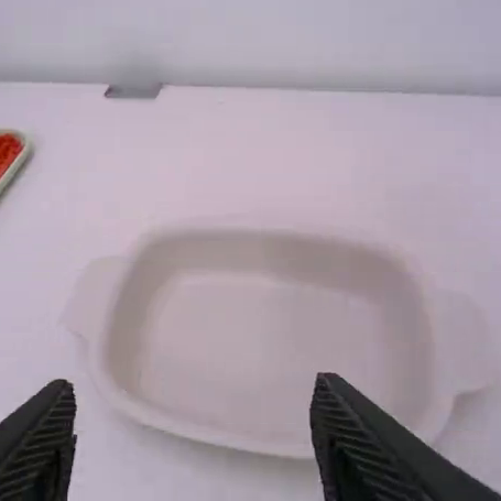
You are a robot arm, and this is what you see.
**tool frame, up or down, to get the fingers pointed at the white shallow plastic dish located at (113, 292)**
Move the gripper down.

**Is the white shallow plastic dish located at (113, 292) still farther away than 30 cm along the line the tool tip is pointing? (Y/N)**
N.

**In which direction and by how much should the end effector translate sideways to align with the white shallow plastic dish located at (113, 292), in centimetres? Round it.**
Something like 5 cm to the left.

